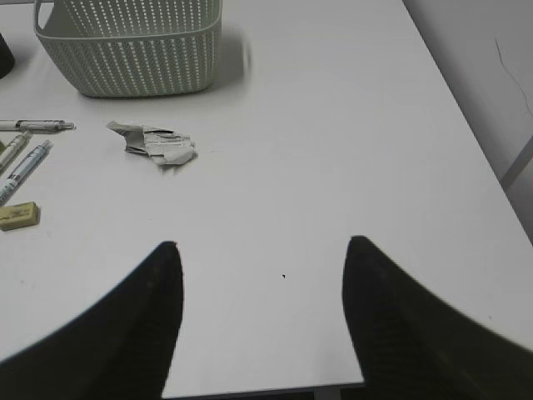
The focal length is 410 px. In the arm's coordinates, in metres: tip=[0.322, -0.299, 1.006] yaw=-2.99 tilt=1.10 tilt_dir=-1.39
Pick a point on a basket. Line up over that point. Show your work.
Basket: pixel (113, 47)
Spot straight below the gripper: below the image
Offset right in the image ≈ -0.162 m
Offset up in the image ≈ 0.335 m
Image right, in the arm's axes = (cos(yaw), sin(yaw)) = (cos(-2.99), sin(-2.99)) = (-0.989, -0.151)
Image up, in the arm's axes = (-sin(yaw), cos(yaw)) = (0.151, -0.989)
Move = offset right * image right + offset up * image up = -0.162 * (-0.989, -0.151) + 0.335 * (0.151, -0.989) = (0.211, -0.307) m
New position = tip + move = (0.322, -0.299) + (0.211, -0.307) = (0.533, -0.606) m
Length of the move = sqrt(0.211^2 + (-0.307)^2) = 0.373 m
Lined up before the move (within 0.02 m)? 0.373 >= 0.02, so no
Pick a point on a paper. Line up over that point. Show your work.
Paper: pixel (169, 147)
Spot straight below the gripper: below the image
Offset right in the image ≈ -0.107 m
Offset up in the image ≈ 0.251 m
Image right, in the arm's axes = (cos(yaw), sin(yaw)) = (cos(-2.99), sin(-2.99)) = (-0.989, -0.151)
Image up, in the arm's axes = (-sin(yaw), cos(yaw)) = (0.151, -0.989)
Move = offset right * image right + offset up * image up = -0.107 * (-0.989, -0.151) + 0.251 * (0.151, -0.989) = (0.144, -0.232) m
New position = tip + move = (0.322, -0.299) + (0.144, -0.232) = (0.466, -0.531) m
Length of the move = sqrt(0.144^2 + (-0.232)^2) = 0.273 m
Lined up before the move (within 0.02 m)? 0.273 >= 0.02, so no
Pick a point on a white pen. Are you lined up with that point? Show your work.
White pen: pixel (21, 139)
Spot straight below the gripper: below the image
Offset right in the image ≈ -0.275 m
Offset up in the image ≈ 0.274 m
Image right, in the arm's axes = (cos(yaw), sin(yaw)) = (cos(-2.99), sin(-2.99)) = (-0.989, -0.151)
Image up, in the arm's axes = (-sin(yaw), cos(yaw)) = (0.151, -0.989)
Move = offset right * image right + offset up * image up = -0.275 * (-0.989, -0.151) + 0.274 * (0.151, -0.989) = (0.313, -0.229) m
New position = tip + move = (0.322, -0.299) + (0.313, -0.229) = (0.635, -0.528) m
Length of the move = sqrt(0.313^2 + (-0.229)^2) = 0.388 m
Lined up (within 0.02 m)? 0.388 >= 0.02, so no
